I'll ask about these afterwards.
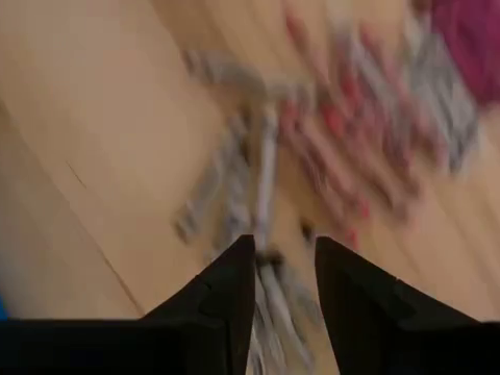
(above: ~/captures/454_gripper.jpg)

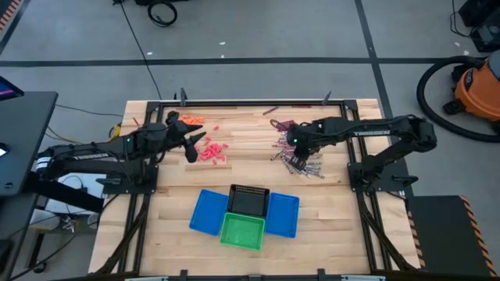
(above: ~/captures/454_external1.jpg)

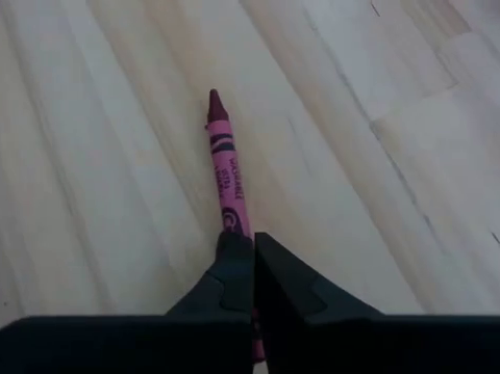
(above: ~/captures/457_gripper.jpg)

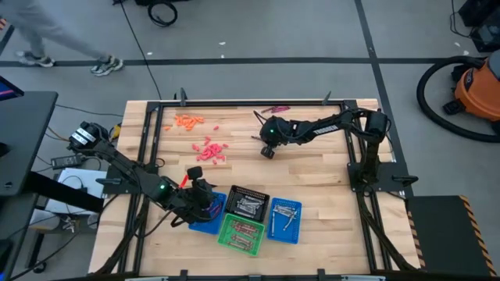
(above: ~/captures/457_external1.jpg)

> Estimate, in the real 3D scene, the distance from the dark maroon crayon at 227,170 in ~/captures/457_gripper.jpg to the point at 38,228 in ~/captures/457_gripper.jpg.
5.6 centimetres.
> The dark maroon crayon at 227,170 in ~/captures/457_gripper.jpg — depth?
9.7 centimetres.
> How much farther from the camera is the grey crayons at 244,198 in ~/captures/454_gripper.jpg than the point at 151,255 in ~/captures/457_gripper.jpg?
12.4 centimetres.
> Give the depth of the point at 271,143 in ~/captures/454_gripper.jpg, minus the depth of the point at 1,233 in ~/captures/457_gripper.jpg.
12.6 centimetres.
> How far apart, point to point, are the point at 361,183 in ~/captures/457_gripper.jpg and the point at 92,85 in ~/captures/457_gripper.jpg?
9.0 centimetres.
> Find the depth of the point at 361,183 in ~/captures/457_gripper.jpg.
10.9 centimetres.
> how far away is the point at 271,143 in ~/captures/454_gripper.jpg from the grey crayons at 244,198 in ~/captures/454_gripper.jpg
3.8 centimetres.
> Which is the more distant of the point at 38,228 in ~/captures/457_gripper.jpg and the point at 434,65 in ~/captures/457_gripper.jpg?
The point at 434,65 in ~/captures/457_gripper.jpg.
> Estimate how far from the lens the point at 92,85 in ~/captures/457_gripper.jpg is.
10.1 centimetres.
